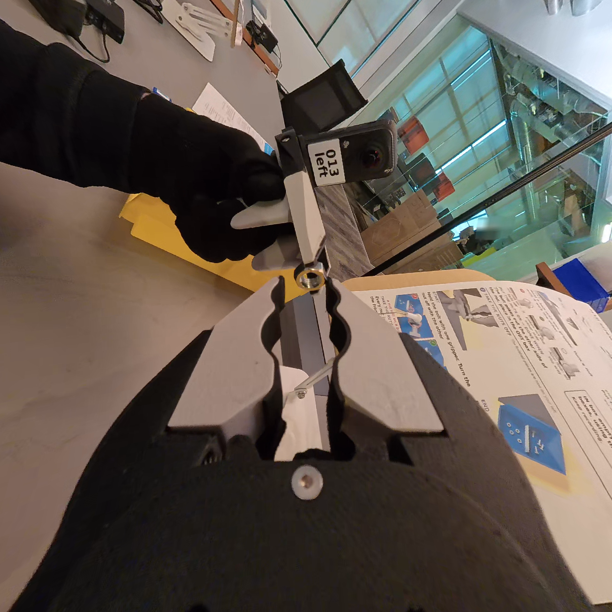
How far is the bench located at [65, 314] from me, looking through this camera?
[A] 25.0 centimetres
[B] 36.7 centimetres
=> A
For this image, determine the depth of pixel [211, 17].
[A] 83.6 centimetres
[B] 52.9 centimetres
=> A
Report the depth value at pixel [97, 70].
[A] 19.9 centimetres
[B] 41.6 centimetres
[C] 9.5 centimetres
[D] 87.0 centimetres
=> A
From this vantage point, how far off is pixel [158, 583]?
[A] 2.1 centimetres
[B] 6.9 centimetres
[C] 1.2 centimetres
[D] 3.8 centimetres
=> D
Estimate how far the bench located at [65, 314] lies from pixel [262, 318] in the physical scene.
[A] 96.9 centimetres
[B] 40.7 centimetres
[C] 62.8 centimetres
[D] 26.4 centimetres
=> D
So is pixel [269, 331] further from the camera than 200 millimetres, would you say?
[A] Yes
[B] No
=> B
